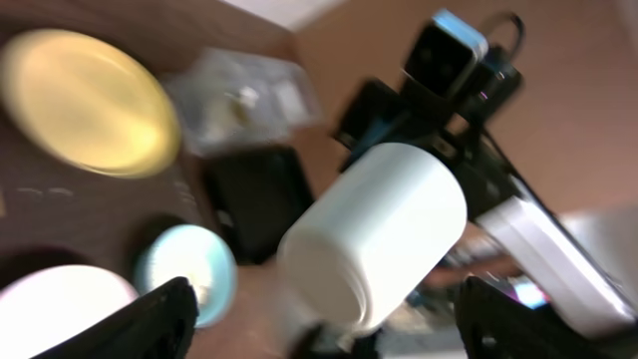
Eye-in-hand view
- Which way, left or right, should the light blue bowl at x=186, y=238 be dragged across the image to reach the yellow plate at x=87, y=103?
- left
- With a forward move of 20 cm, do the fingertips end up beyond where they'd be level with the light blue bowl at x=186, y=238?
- no
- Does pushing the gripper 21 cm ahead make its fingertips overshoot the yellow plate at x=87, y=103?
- no
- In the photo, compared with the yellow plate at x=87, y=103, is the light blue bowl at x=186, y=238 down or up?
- down
